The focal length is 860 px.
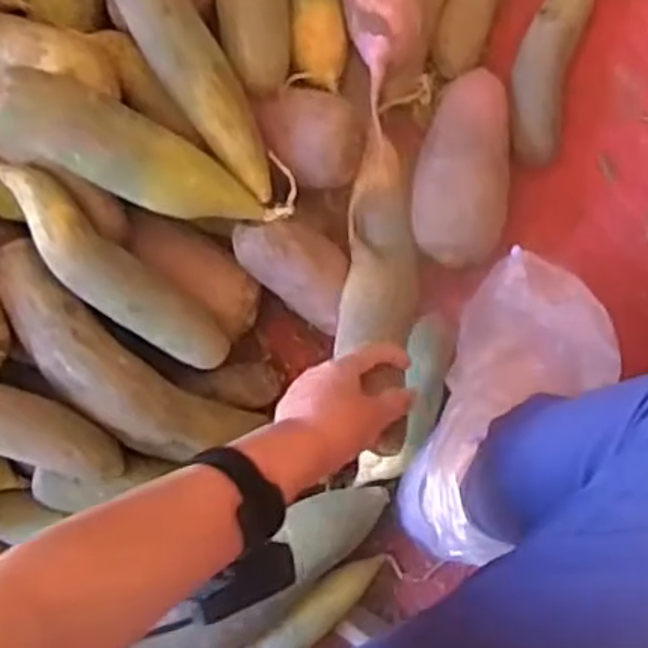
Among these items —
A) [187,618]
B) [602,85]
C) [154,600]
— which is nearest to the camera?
[154,600]

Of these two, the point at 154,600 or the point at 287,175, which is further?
the point at 287,175

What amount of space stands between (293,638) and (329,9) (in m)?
0.523

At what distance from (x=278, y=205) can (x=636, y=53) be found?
1.174ft

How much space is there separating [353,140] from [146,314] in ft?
0.717

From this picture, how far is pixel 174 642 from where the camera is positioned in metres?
0.652

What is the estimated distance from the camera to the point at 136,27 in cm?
65.7

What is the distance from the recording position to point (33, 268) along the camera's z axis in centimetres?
66.0

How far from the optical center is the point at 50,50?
2.145 ft

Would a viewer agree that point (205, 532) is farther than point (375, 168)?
No

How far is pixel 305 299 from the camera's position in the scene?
2.389 feet

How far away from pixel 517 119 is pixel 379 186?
0.461 ft

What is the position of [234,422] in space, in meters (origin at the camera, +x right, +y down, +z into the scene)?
(-0.072, 0.082, 0.702)

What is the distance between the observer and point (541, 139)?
2.501ft

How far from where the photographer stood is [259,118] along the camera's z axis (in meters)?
0.688

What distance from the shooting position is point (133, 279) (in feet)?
2.252

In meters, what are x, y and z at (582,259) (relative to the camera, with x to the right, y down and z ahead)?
(0.233, -0.057, 0.768)

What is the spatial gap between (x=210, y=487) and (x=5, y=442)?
0.907 feet

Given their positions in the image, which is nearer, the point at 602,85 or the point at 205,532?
the point at 205,532

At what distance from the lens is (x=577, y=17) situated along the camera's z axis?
0.774 metres

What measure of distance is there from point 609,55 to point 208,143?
1.219 feet

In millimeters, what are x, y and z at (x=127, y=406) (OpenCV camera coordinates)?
(-150, 65, 668)

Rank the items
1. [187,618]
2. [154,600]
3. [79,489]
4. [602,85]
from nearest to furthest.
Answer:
[154,600] → [187,618] → [79,489] → [602,85]
